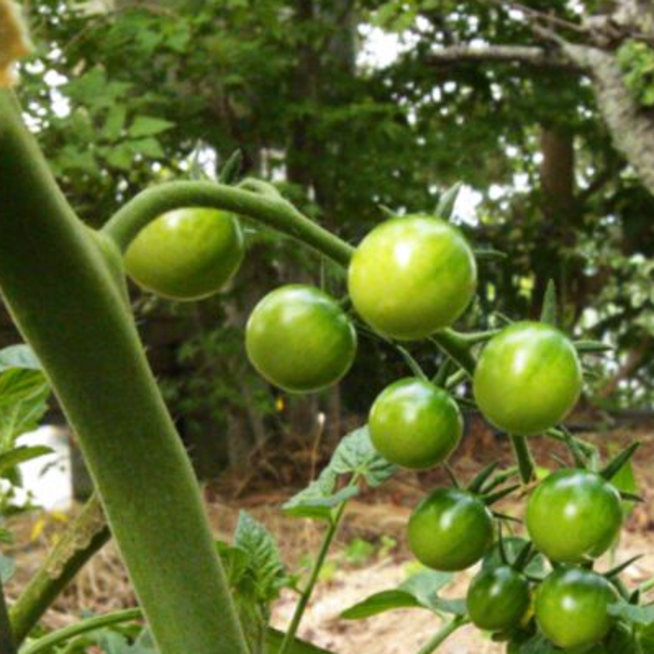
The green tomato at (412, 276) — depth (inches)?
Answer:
Its depth is about 13.7 inches.
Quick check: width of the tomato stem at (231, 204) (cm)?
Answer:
About 0.5 centimeters across.
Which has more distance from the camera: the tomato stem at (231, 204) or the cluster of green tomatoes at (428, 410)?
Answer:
I think the cluster of green tomatoes.
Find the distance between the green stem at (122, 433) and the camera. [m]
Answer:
Maybe 0.302 meters.
